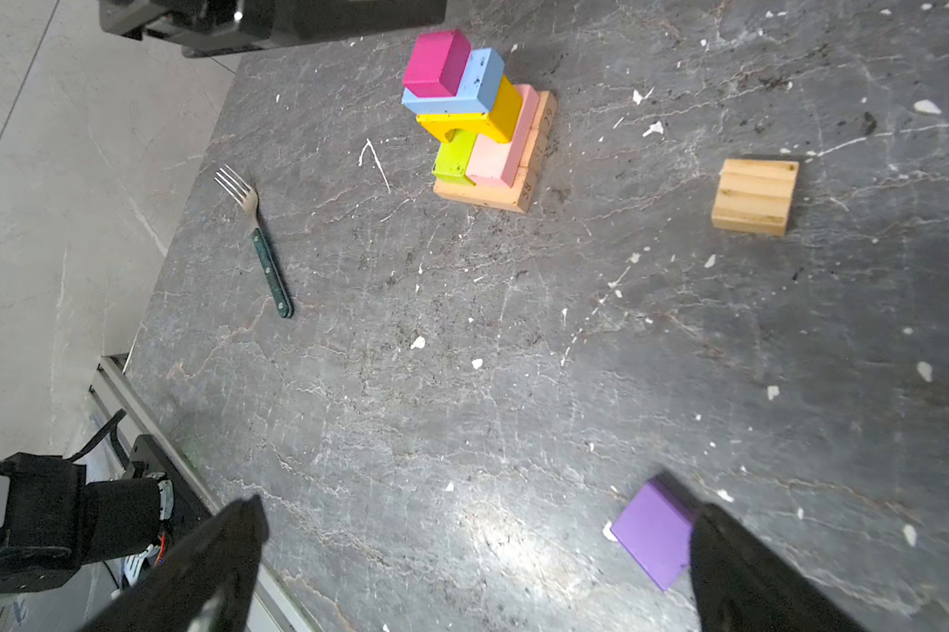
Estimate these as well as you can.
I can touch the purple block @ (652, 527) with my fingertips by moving 0.079 meters right, 0.093 meters down and 0.062 meters forward.
